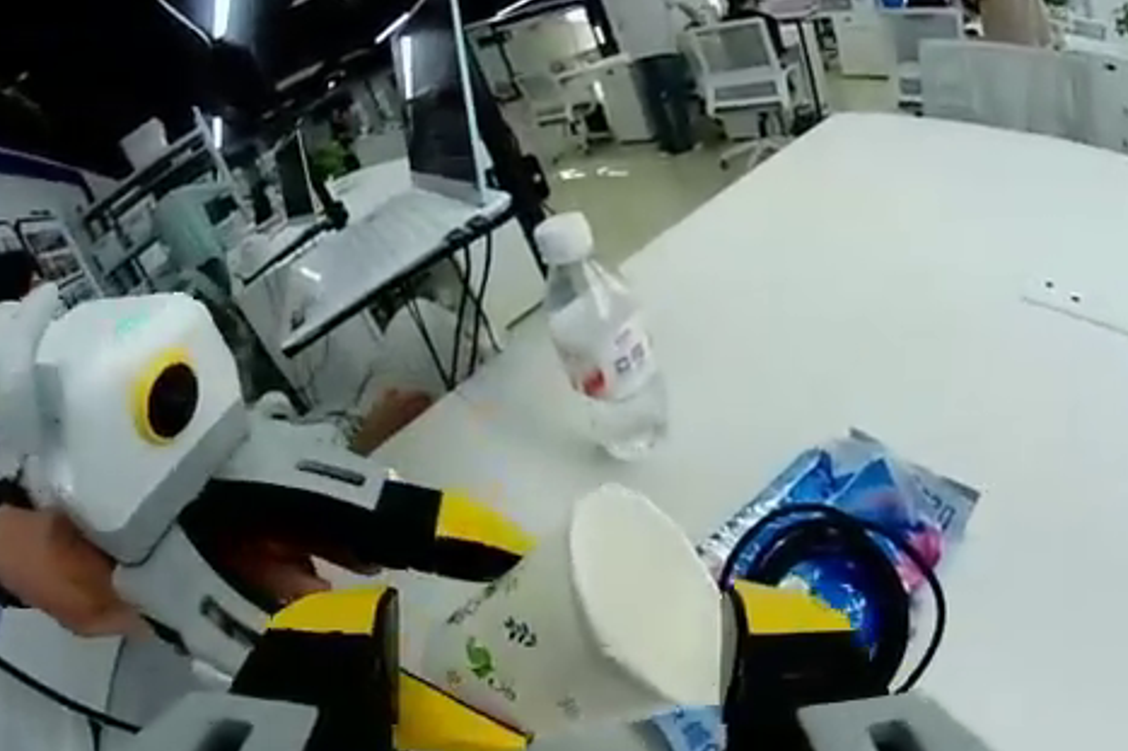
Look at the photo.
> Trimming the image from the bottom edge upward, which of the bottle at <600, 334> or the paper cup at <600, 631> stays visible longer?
The bottle
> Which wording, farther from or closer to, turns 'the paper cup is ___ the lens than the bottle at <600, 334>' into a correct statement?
Closer to
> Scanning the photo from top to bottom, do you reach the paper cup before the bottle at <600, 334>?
No
